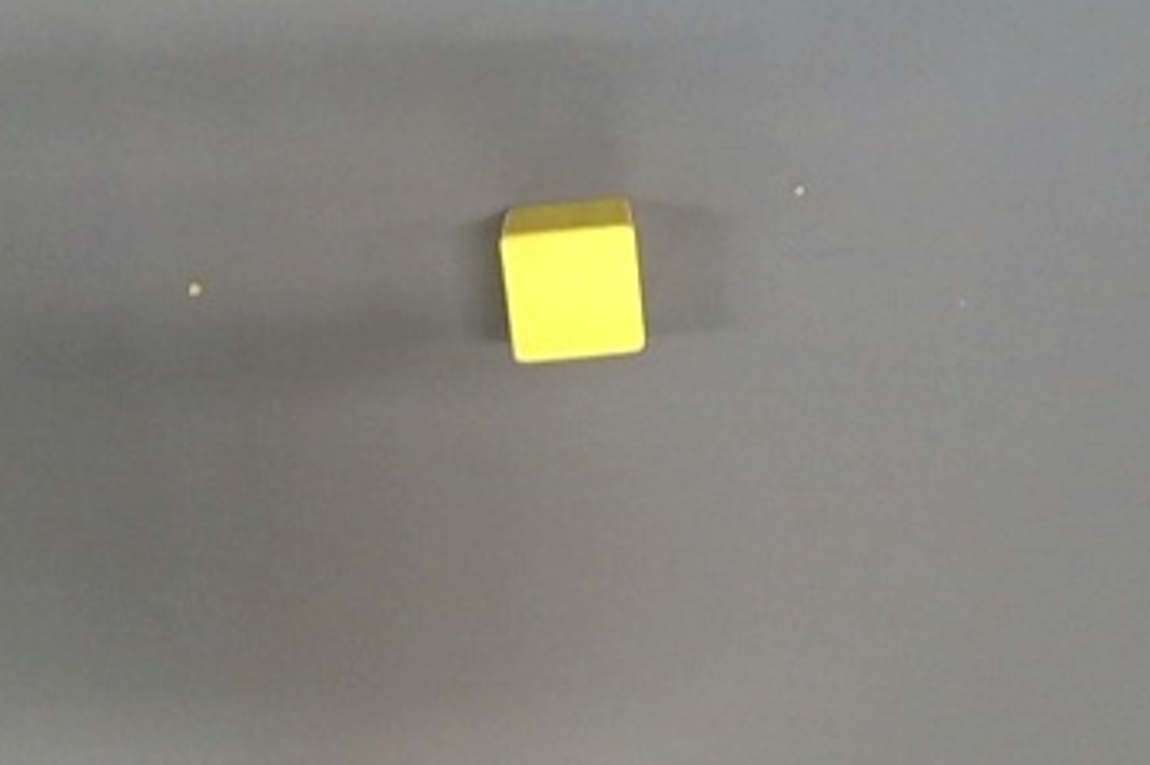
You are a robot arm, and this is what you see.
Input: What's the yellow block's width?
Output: 0.048 meters
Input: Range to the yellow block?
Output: 0.471 meters
